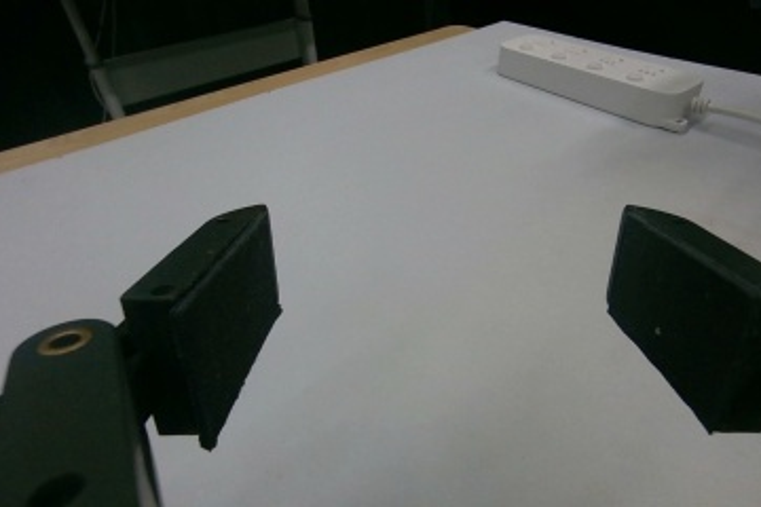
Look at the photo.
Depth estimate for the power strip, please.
44.4 cm
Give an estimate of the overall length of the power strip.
20.4 cm
